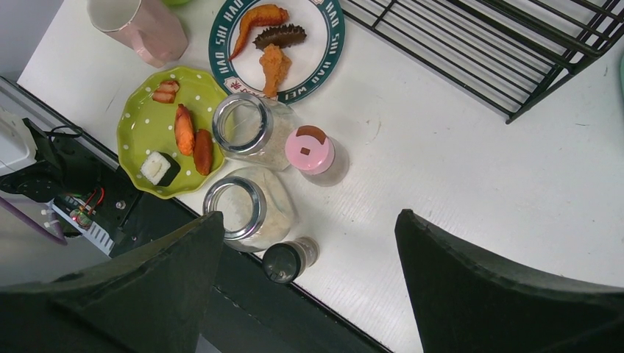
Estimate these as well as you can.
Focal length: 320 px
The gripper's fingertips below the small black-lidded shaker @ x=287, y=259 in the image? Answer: No.
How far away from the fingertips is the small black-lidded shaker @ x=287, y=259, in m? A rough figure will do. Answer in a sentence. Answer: Measured at the fingertips, my distance to the small black-lidded shaker @ x=287, y=259 is 0.18m.
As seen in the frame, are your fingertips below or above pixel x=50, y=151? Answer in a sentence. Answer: The fingertips appear below pixel x=50, y=151 in the frame.
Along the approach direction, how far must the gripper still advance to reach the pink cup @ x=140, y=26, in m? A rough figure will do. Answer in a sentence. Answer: Moving straight along its axis, the tool tip reaches the level of the pink cup @ x=140, y=26 after 0.32m.
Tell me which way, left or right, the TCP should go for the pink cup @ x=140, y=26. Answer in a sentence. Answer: Measured against the claw, the pink cup @ x=140, y=26 lies left.
